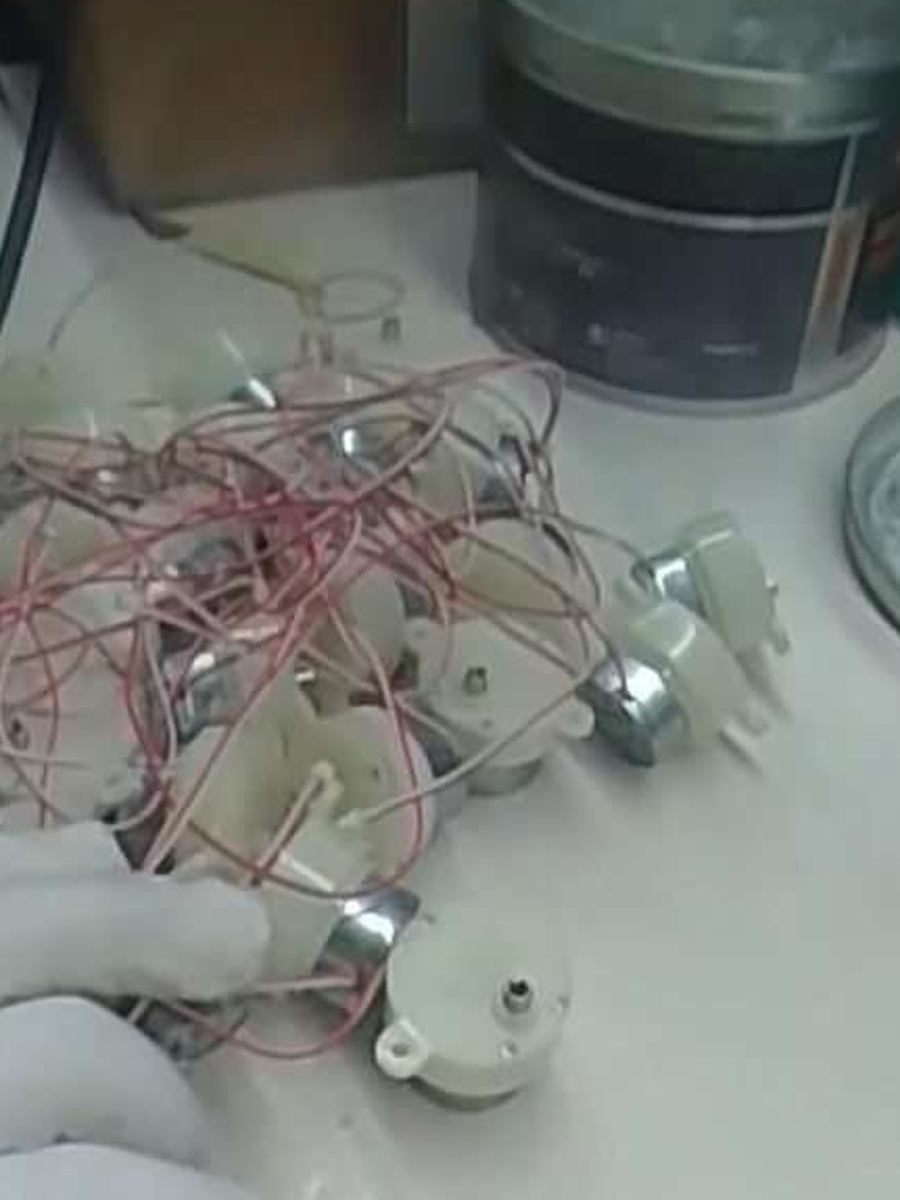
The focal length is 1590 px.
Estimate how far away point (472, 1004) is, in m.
0.266
